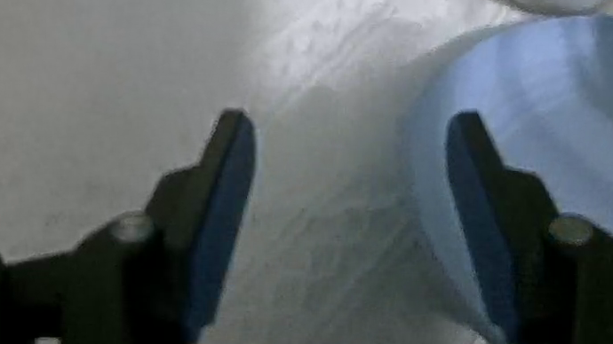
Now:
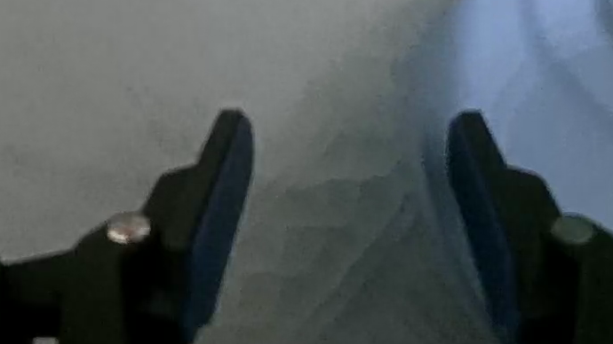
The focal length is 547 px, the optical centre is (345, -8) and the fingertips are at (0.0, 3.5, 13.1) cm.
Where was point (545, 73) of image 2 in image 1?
[525, 123]
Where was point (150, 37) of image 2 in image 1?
[201, 97]
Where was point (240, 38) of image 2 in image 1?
[273, 99]
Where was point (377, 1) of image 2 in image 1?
[385, 69]
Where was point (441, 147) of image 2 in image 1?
[439, 161]
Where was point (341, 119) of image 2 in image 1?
[355, 163]
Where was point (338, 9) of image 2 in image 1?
[352, 75]
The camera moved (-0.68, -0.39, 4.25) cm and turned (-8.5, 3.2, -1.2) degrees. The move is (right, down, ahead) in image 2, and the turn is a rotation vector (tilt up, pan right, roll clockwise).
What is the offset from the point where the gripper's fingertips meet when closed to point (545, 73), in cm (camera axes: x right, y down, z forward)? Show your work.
Same point in image 1: (525, 123)
Lens distortion: large, but it has little effect on this depth
Without the rotation = (525, 123) rotated by (8.5, -3.2, 1.2) degrees = (486, 41)
Disparity in x = 486 - 545 = -59 px
Pixels from centre = 486 - 345 = 141 px
Depth = (focal length * move right - pixels from centre * move ahead) / disparity = (547 * (-0.68) - 141 * 4.25) / (-59) = (-371.96 - 599.25) / (-59) = -971.21 / (-59) = 16.5 cm
Right of the camera ~ 6.4 cm
Down from the camera ~ 2.6 cm
Offset = (right, down, depth) - fingertips = (6.4, 2.6, 16.5) - (0.0, 3.5, 13.1) = (6.4, -0.9, 3.4) cm
Between the fingers? no
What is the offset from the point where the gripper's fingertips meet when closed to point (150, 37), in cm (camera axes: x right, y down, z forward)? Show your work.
Same point in image 1: (201, 97)
Lens distortion: too large to triangulate
Depth by eye ~ 16.1 cm
Right of the camera ~ -6.0 cm
Down from the camera ~ 1.4 cm
Offset = (right, down, depth) - fingertips = (-6.0, 1.4, 16.1) - (0.0, 3.5, 13.1) = (-6.0, -2.1, 3.0) cm
Between the fingers? no
